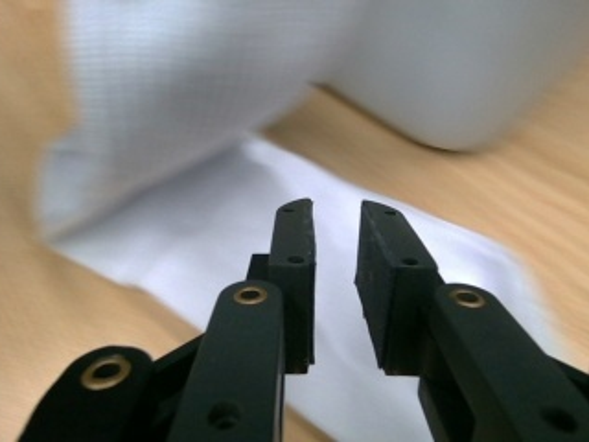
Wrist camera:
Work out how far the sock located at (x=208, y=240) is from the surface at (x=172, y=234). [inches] approximately 0.6 in
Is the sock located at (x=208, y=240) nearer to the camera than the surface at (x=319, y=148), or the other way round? the sock located at (x=208, y=240)
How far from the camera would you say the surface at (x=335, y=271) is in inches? approximately 5.8 in
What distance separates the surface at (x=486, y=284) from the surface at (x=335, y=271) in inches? approximately 2.2 in
